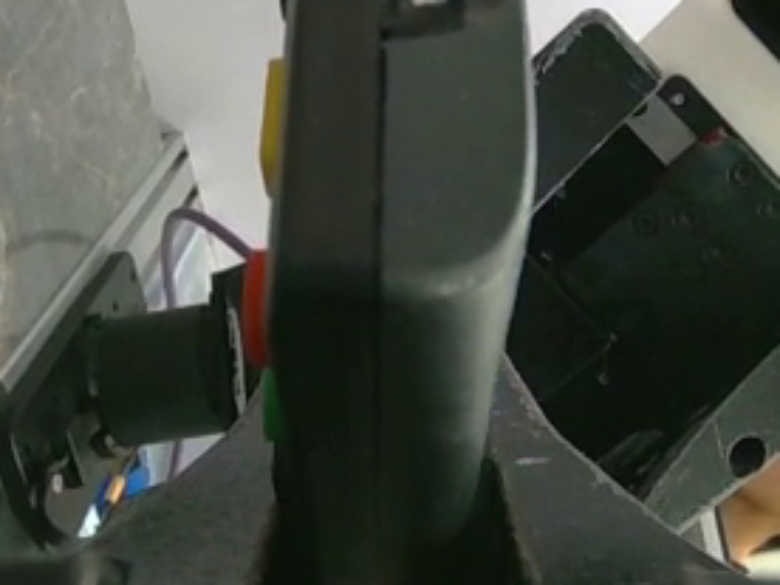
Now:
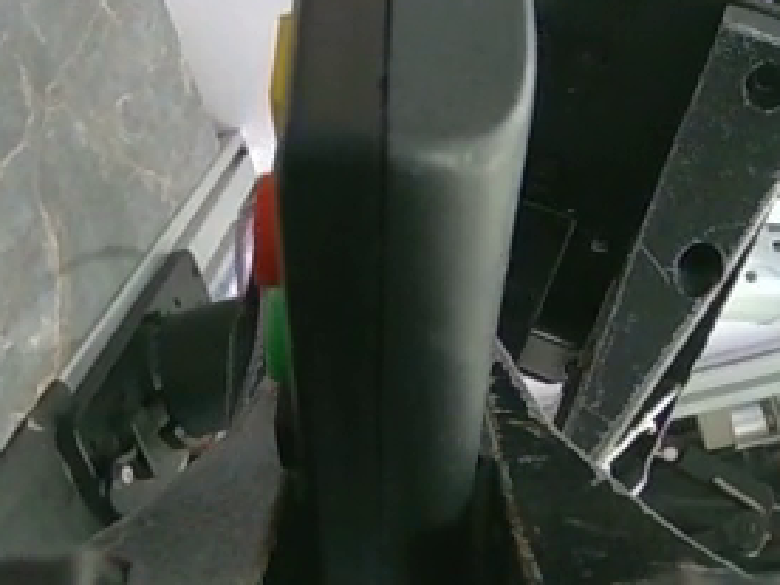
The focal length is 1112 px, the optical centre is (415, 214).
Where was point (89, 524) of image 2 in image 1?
[14, 532]
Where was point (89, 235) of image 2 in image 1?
[35, 228]
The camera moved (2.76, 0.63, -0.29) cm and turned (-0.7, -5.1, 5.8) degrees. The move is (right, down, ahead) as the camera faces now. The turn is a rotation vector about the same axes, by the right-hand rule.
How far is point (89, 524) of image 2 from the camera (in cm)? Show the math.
Match in image 1: (14, 532)
Lens distortion: small
Corrected for the turn = (14, 532) rotated by (0.7, 5.1, -5.8) degrees = (156, 542)
Shift in x = 156 − 89 = 67 px
Pixels from centre = 156 − 415 = -259 px
Depth = (focal length × move right − pixels from centre × move ahead) ÷ shift = (1112 × 2.76 − (-259) × (-0.29)) ÷ 67 = (3069.12 − 75.11) ÷ 67 = 2994.01 ÷ 67 = 44.7 cm
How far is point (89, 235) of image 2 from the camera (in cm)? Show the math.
Match in image 1: (35, 228)
Lens distortion: small
Corrected for the turn = (35, 228) rotated by (0.7, 5.1, -5.8) degrees = (145, 247)
Shift in x = 145 − 89 = 56 px
Pixels from centre = 145 − 415 = -270 px
Depth = (focal length × move right − pixels from centre × move ahead) ÷ shift = (1112 × 2.76 − (-270) × (-0.29)) ÷ 56 = (3069.12 − 78.3) ÷ 56 = 2990.82 ÷ 56 = 53.4 cm
